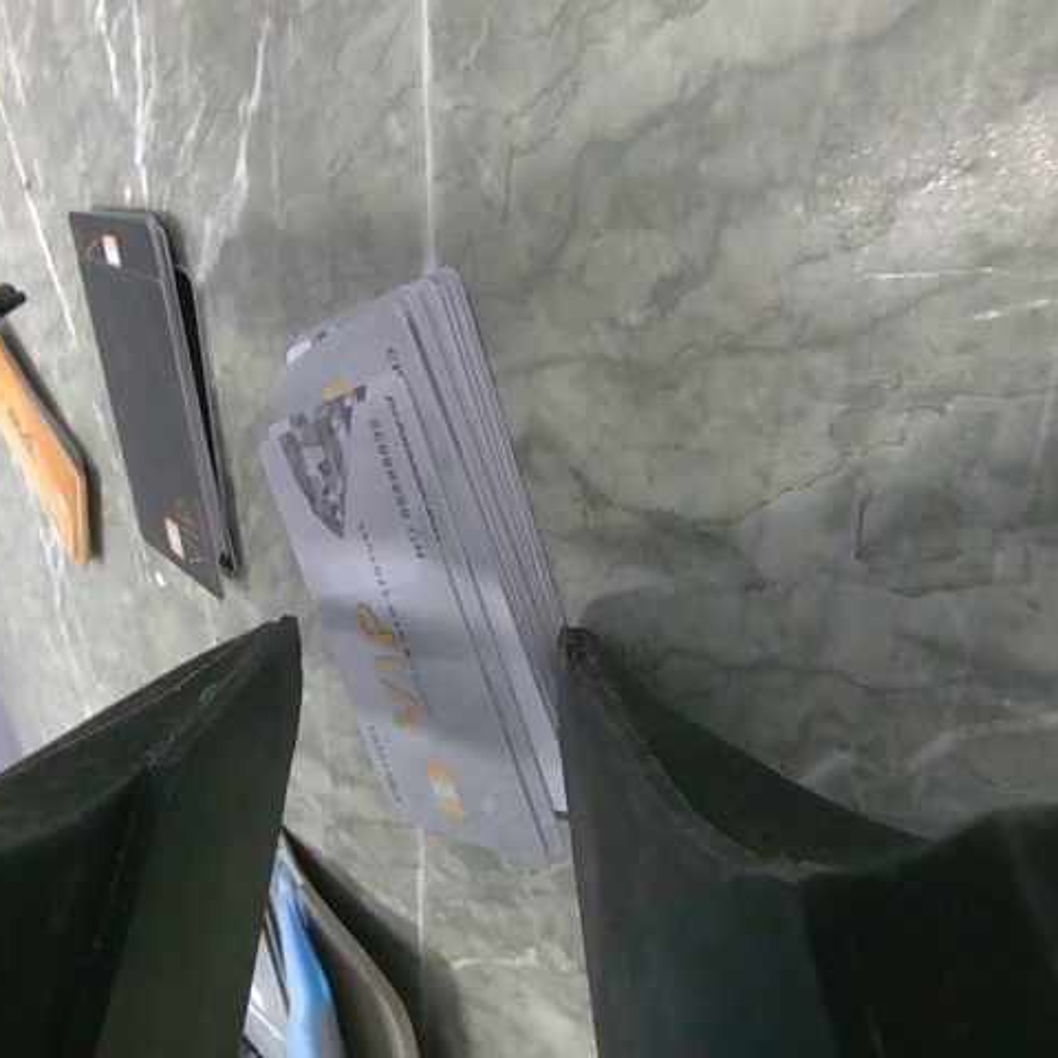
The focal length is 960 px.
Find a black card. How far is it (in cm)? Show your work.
Location: (137, 287)
Edge pixels: (120, 210), (194, 579)
Span in the image = √((194 − 120)² + (579 − 210)²) = 376 px
Actual span ≈ 9.8 cm
Depth = focal length × actual span / span in the image = 960 × 9.8 / 376 = 25.0 cm
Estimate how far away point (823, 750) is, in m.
0.120
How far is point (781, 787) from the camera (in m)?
0.084
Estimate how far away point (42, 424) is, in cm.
33.8
